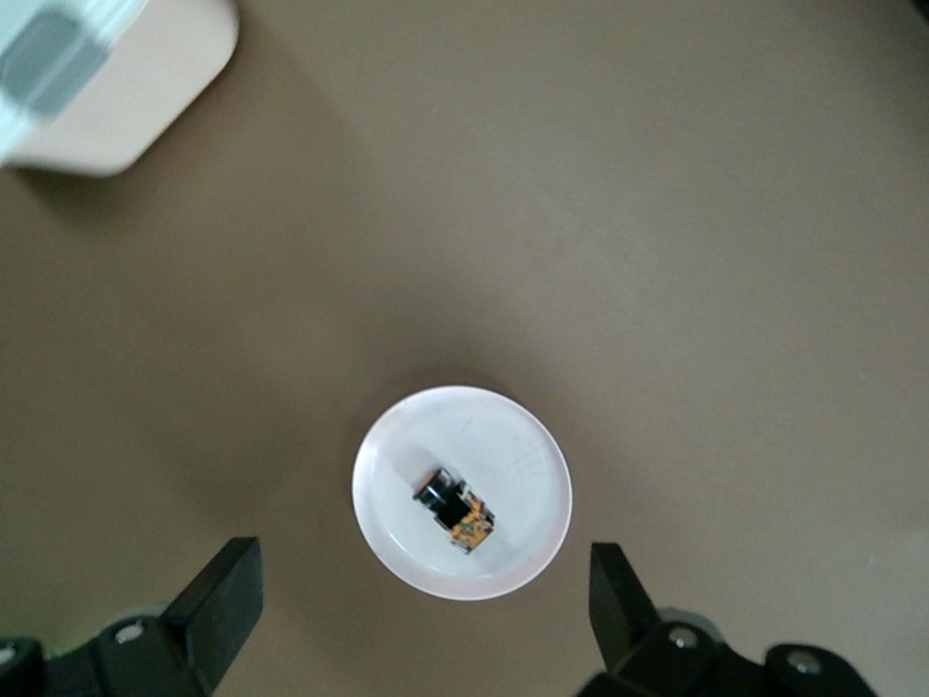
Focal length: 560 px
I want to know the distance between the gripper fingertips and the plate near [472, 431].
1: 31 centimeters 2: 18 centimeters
1
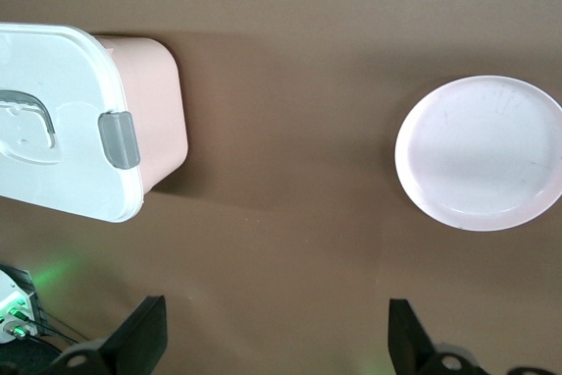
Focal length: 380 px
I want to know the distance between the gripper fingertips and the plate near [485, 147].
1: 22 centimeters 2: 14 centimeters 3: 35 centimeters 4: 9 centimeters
3
